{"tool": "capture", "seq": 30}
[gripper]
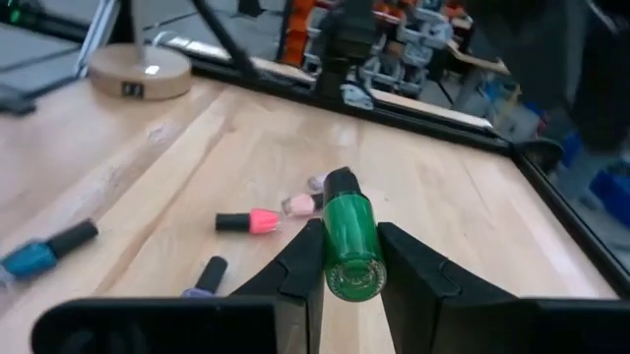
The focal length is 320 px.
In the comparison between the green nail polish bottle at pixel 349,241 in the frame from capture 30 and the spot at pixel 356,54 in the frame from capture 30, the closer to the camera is the green nail polish bottle at pixel 349,241 in the frame from capture 30.
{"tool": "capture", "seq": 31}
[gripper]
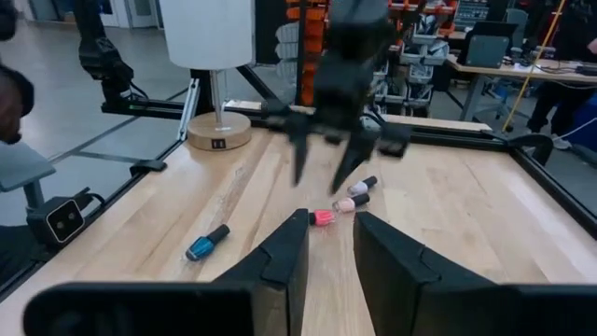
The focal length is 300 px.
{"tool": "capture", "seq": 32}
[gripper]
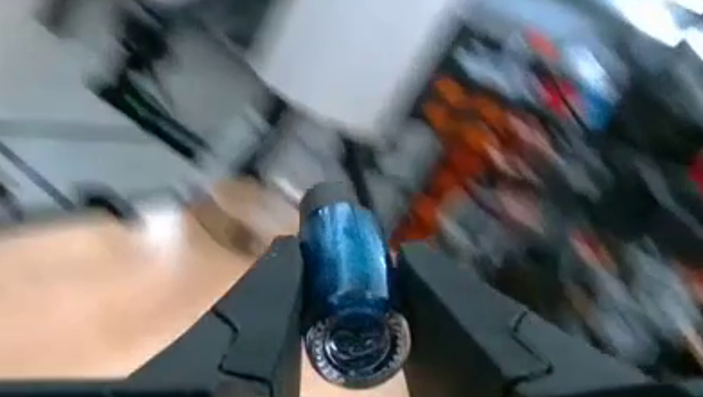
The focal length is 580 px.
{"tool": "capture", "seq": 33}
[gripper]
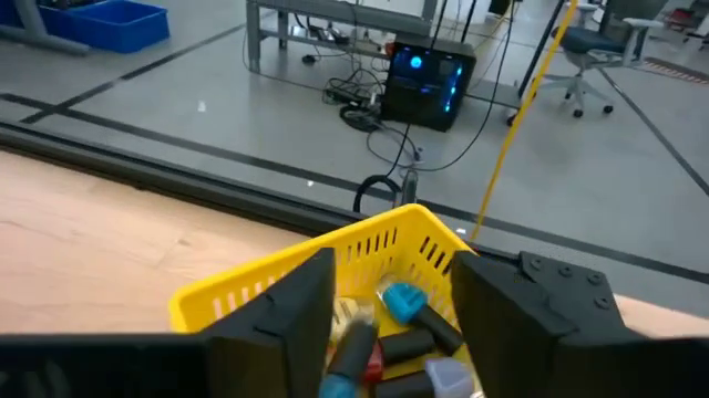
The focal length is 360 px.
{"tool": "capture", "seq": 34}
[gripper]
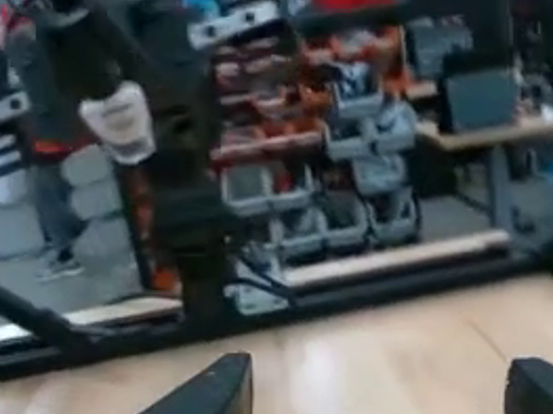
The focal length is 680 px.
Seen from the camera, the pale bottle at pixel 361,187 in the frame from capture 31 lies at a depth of 0.507 m.
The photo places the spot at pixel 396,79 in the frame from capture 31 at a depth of 2.262 m.
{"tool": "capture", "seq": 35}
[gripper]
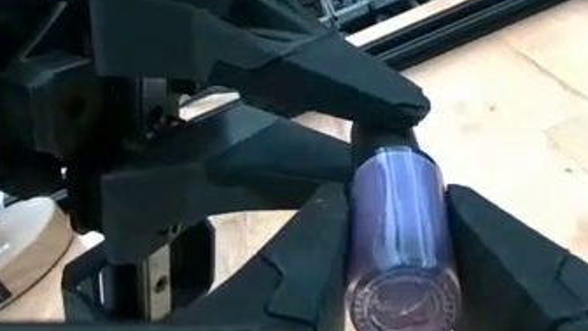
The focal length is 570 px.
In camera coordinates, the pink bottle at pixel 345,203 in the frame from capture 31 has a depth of 0.468 m.
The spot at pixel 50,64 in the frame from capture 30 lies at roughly 0.470 m from the camera.
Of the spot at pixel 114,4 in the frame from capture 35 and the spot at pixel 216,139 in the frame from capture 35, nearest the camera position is the spot at pixel 114,4 in the frame from capture 35.
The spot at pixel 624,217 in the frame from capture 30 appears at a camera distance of 2.319 m.
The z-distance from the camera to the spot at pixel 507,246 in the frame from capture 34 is 0.767 m.
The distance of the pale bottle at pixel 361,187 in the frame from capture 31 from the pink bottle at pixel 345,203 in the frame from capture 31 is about 0.055 m.
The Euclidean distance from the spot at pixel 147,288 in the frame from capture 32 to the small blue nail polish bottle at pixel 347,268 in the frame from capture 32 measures 0.408 m.
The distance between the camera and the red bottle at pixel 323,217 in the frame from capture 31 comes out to 0.437 m.
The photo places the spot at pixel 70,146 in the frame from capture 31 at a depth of 2.367 m.
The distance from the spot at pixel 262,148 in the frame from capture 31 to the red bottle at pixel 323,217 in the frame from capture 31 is 0.266 m.
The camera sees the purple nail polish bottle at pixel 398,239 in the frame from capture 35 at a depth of 0.087 m.
